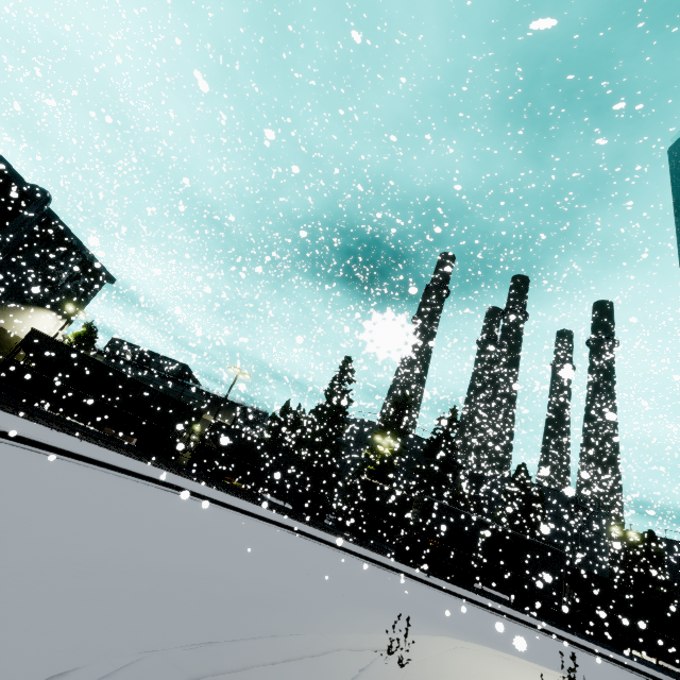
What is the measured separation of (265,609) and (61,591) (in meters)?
2.87

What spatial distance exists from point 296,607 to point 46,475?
6.37 m

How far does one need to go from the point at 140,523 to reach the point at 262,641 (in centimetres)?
515

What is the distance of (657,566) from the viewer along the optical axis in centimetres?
3625

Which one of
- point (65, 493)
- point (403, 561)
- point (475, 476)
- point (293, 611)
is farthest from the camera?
point (475, 476)

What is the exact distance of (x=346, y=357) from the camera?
45656 mm

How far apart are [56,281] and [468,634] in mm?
44588

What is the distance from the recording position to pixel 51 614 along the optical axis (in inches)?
113

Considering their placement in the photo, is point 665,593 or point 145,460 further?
point 665,593

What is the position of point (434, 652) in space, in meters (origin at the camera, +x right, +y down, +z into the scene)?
(1.47, 4.90, 5.32)

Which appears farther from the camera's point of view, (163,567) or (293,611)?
(293,611)

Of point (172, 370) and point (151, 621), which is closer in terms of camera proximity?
point (151, 621)

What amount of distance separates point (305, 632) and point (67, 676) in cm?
354

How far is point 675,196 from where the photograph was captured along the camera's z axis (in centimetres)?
467

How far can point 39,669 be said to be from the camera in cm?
225

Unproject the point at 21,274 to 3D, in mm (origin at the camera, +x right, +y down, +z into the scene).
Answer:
(-29950, -6150, 32000)

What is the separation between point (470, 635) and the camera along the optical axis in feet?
32.4

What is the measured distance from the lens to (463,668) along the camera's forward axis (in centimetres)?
526

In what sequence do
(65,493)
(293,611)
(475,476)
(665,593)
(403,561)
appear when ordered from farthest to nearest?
(475,476)
(665,593)
(403,561)
(65,493)
(293,611)

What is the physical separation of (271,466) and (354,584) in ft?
64.6

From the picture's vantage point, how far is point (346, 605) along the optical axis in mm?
7410

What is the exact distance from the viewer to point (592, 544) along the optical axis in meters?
41.0

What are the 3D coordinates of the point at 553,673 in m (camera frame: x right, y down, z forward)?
(4.87, 7.61, 7.77)
